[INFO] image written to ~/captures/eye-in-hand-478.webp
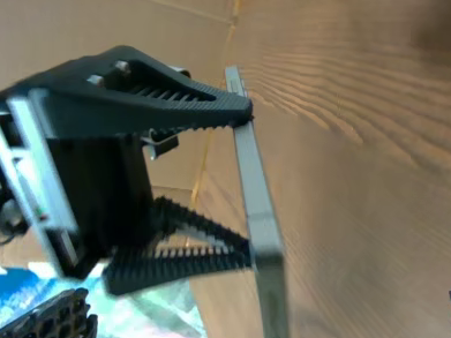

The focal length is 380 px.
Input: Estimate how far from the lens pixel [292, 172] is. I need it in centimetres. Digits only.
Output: 47.8
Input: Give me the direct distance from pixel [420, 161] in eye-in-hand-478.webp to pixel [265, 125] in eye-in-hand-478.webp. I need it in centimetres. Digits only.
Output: 31.2
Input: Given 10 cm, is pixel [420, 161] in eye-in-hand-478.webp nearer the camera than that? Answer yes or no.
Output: No.
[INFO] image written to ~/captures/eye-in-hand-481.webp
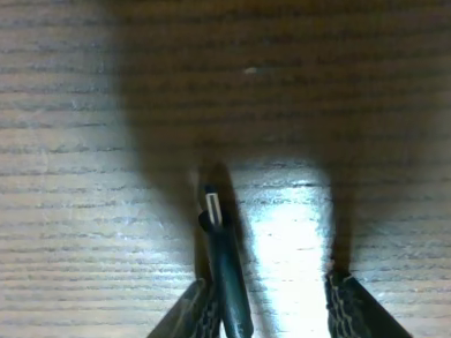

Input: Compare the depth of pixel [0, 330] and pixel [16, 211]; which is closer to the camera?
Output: pixel [16, 211]
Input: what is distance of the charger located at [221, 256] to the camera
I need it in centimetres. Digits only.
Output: 8.6
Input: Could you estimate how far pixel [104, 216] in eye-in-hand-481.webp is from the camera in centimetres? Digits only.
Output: 8.8
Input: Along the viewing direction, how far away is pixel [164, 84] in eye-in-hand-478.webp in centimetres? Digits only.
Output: 17.2
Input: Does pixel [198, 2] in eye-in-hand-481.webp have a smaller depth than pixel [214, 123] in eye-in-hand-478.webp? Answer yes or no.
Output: Yes.
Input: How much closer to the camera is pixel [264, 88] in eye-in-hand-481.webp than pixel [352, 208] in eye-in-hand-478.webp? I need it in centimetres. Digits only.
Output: 28.7
